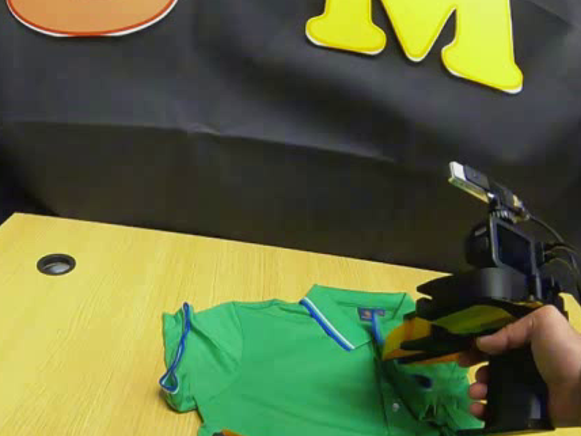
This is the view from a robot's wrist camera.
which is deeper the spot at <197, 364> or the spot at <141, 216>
the spot at <141, 216>
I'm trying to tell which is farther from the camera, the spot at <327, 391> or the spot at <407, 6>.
the spot at <407, 6>
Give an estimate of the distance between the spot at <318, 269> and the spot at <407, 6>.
46.6 cm
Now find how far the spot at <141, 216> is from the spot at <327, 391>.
42.1 cm
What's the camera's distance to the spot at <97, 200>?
63.7 cm
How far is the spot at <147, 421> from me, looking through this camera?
31.3 cm
